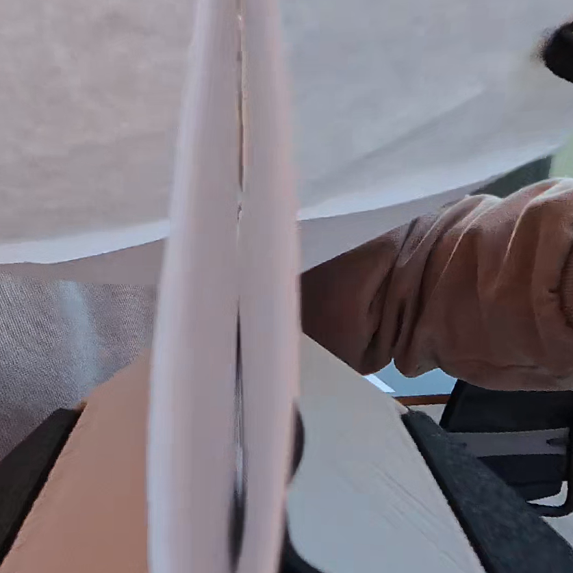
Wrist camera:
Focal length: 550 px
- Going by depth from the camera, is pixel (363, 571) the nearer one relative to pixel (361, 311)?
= yes
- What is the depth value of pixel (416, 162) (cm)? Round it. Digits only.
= 10
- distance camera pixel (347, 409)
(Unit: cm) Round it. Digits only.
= 10
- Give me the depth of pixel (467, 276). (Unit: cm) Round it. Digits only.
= 31
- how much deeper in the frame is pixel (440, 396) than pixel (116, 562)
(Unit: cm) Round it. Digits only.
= 180
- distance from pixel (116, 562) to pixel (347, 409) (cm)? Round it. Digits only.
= 5
